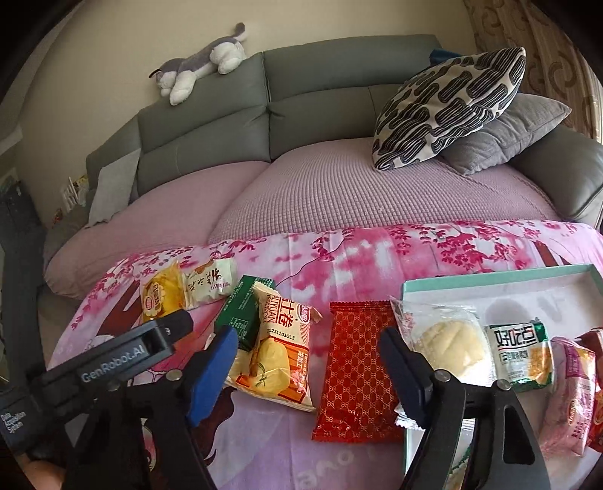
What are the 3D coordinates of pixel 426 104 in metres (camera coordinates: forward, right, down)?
(0.310, 0.226, -0.301)

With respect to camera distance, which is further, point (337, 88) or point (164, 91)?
point (164, 91)

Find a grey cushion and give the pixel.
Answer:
(505, 136)

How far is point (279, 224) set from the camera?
0.36 meters

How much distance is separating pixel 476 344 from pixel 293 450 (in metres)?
0.14

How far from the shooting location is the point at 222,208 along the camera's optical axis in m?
0.54

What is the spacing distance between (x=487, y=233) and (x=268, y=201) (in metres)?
0.36

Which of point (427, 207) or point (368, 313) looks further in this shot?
point (427, 207)

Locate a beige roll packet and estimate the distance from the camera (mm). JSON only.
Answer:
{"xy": [280, 346], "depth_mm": 148}

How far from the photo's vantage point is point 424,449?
0.04 m

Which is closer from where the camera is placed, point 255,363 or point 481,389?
point 481,389

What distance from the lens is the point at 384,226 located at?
0.989 ft

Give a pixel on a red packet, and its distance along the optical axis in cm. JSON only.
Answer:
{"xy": [358, 371], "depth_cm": 15.1}

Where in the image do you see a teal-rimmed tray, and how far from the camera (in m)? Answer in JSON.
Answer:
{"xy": [501, 276], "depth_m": 0.158}

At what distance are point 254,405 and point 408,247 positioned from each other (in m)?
0.22

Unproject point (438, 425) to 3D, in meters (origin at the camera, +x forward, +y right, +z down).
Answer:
(0.048, 0.039, 0.047)

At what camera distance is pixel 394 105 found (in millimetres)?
389

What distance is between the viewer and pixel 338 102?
2.204ft

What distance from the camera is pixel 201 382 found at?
7.0 cm

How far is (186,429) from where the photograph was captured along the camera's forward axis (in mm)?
48

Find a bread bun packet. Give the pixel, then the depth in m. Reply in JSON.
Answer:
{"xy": [450, 345], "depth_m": 0.114}

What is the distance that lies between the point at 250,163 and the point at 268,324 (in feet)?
2.60

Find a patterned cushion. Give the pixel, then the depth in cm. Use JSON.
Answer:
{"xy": [448, 105], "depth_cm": 27.8}
